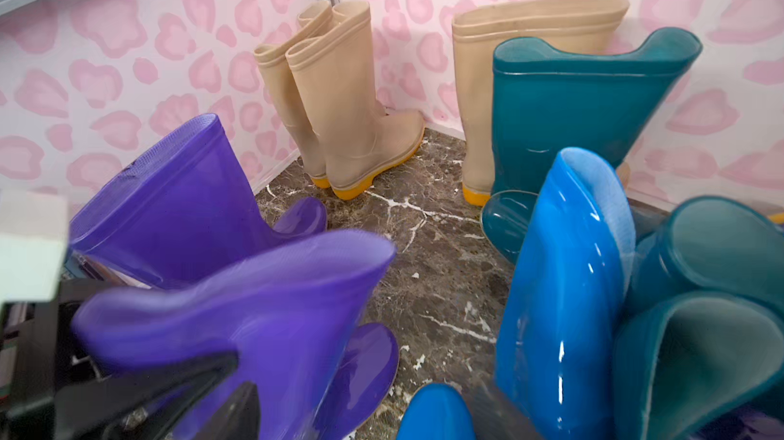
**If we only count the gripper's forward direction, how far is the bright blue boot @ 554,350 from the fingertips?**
The bright blue boot @ 554,350 is 8.3 cm ahead.

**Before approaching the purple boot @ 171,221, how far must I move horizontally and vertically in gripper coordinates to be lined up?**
The alignment correction needed for the purple boot @ 171,221 in the gripper's own frame is 18.9 cm left and 6.0 cm down.

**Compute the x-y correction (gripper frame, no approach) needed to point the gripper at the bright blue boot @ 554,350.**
In the gripper frame, pointing the fingers straight at the bright blue boot @ 554,350 calls for a shift of 11.8 cm right and 7.2 cm down.

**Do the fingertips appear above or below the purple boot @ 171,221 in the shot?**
In the shot, the fingertips are below the purple boot @ 171,221.

